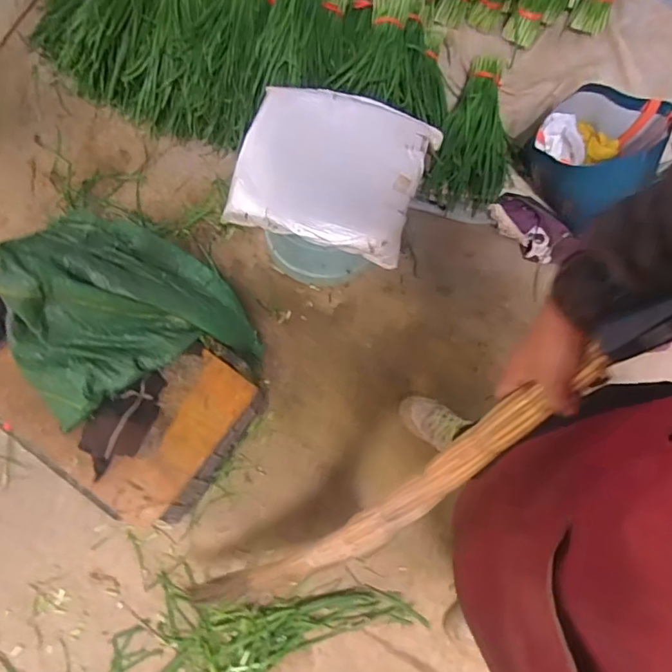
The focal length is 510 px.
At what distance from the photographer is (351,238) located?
101.7cm

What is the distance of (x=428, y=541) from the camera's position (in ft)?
3.515

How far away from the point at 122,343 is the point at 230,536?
1.589 ft

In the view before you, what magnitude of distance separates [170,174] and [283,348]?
566mm

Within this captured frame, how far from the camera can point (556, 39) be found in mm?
1487

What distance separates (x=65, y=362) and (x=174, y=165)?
0.716 metres

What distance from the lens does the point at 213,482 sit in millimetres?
1110

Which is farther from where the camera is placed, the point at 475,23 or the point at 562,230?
the point at 475,23

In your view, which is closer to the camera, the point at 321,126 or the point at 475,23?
the point at 321,126

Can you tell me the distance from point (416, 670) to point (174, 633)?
0.479 m

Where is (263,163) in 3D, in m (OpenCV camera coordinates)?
(-0.149, -0.353, 1.056)

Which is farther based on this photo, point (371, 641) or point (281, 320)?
point (281, 320)

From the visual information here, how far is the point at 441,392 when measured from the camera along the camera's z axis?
119.6 cm

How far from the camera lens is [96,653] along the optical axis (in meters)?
0.998

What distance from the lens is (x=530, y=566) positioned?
50.8cm

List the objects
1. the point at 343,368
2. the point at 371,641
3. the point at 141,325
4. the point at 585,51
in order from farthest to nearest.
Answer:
1. the point at 585,51
2. the point at 343,368
3. the point at 371,641
4. the point at 141,325

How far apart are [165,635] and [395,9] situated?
1489mm

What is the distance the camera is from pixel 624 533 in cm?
31.1

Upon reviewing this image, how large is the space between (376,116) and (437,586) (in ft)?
3.198

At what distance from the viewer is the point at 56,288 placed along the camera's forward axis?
791 mm

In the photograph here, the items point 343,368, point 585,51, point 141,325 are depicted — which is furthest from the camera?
point 585,51

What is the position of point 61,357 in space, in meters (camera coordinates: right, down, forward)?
(-0.447, 0.035, 0.838)

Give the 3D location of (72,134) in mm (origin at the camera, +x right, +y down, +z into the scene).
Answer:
(-715, -546, 1396)
